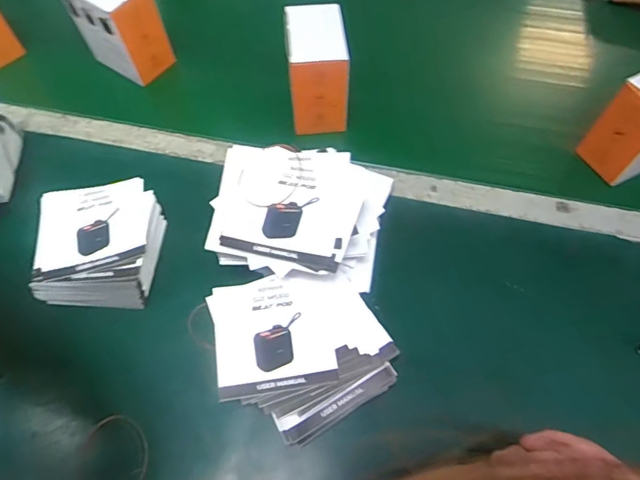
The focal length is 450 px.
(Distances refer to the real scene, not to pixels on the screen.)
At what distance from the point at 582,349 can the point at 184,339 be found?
39.6 cm

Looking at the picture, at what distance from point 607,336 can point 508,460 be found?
195 mm

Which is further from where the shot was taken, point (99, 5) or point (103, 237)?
point (99, 5)

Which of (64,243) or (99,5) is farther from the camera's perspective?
(99,5)

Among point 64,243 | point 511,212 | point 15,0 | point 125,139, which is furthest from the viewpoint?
point 15,0

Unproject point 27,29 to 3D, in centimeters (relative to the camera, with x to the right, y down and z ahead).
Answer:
(-62.0, -44.7, 96.9)

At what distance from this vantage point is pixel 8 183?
53.0 cm

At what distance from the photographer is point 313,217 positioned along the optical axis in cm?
41.2

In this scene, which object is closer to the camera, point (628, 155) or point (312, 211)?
point (312, 211)

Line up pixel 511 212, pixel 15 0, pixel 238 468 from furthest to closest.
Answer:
pixel 15 0
pixel 511 212
pixel 238 468

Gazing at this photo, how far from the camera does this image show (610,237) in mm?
502

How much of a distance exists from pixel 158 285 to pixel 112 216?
87mm

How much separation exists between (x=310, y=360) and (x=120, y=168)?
341 mm

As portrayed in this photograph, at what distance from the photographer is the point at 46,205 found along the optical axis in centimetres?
47.6

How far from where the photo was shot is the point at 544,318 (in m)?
0.467

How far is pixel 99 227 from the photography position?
18.43 inches

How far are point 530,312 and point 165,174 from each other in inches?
17.12

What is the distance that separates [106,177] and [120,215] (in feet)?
0.320

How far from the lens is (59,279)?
442mm

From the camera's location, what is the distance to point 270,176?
1.421ft

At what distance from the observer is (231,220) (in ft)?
1.362

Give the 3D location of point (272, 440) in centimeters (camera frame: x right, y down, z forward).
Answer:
(-4.2, 17.9, 40.5)

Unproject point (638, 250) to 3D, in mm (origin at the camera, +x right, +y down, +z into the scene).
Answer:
(344, 11, 487)
